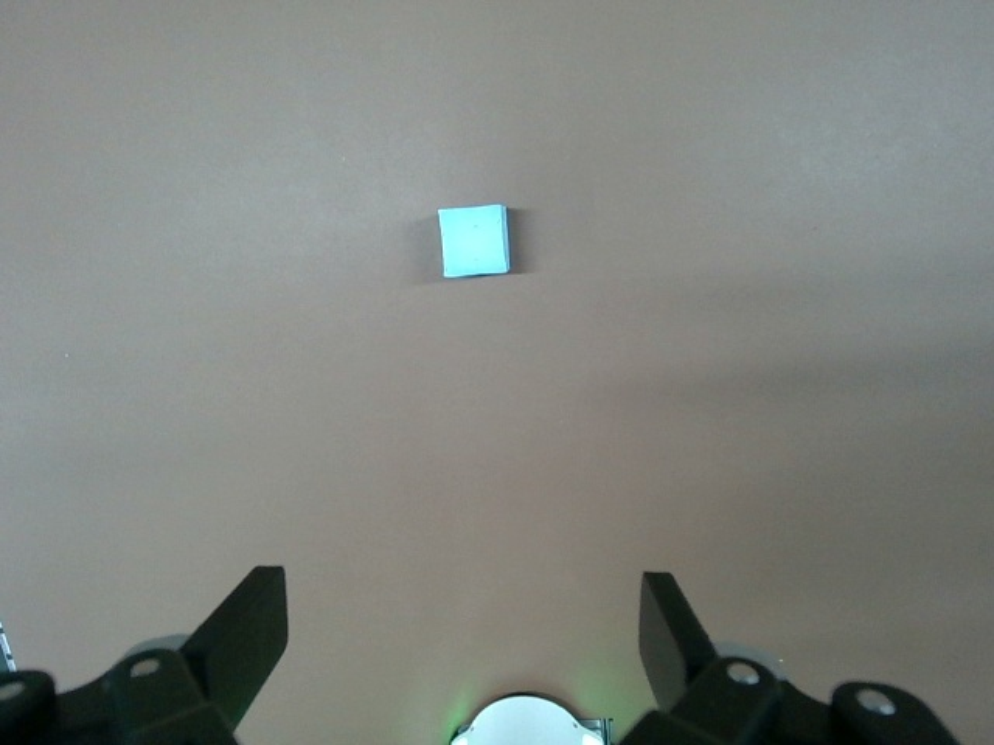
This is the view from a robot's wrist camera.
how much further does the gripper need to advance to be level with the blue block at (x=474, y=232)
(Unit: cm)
39.8 cm
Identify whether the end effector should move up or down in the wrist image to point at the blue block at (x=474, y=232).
up
